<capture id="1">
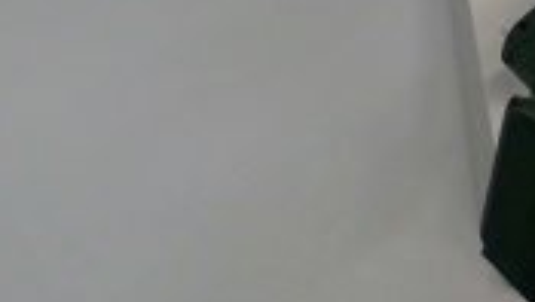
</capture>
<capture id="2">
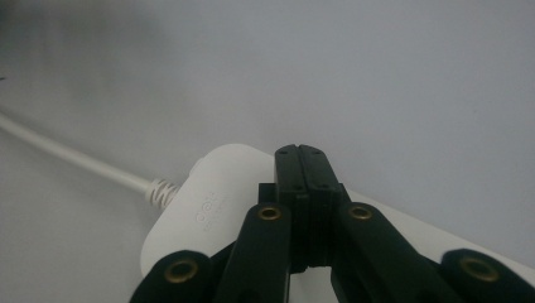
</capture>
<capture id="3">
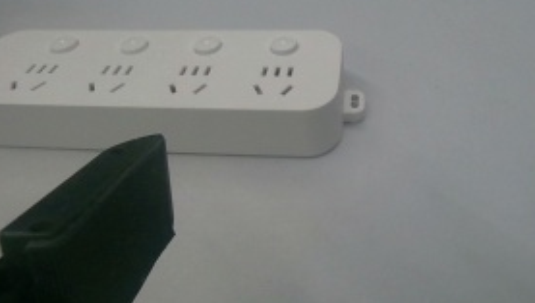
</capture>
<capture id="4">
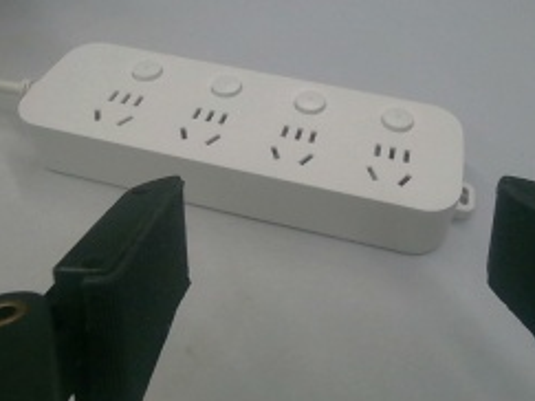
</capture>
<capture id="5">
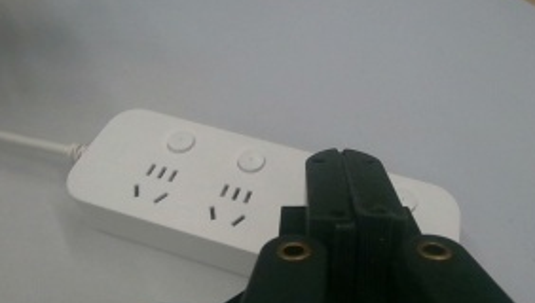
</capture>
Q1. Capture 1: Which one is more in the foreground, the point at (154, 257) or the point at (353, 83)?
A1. point at (154, 257)

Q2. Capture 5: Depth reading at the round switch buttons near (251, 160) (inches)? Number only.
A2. 9.0

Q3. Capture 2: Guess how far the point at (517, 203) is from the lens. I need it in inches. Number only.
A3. 6.1

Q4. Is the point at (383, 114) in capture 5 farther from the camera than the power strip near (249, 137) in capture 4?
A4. Yes

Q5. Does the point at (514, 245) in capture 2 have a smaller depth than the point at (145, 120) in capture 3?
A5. Yes

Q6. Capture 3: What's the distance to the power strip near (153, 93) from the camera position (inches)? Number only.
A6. 8.0

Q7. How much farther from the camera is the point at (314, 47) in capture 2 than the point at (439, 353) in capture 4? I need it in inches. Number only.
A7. 1.3

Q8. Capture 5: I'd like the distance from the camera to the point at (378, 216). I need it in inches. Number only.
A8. 2.7

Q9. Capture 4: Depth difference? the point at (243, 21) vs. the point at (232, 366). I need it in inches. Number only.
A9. 5.9

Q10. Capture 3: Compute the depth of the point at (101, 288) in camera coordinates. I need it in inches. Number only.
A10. 2.8

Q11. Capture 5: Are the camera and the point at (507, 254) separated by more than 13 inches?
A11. No

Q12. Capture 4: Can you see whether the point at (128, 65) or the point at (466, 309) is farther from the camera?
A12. point at (128, 65)

